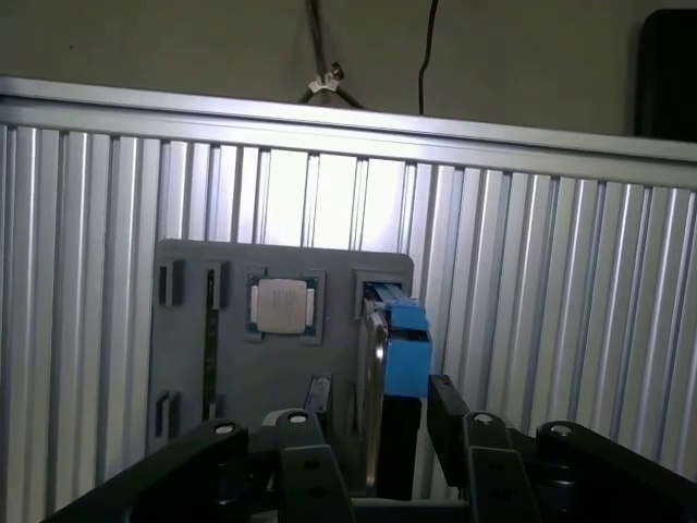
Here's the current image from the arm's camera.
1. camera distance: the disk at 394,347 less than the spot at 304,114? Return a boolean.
True
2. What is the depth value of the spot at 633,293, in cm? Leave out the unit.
36
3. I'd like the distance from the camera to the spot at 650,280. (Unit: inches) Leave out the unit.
14
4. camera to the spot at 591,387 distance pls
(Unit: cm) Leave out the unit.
37
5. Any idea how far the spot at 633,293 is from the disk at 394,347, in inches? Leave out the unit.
11
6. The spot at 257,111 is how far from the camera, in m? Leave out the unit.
0.34
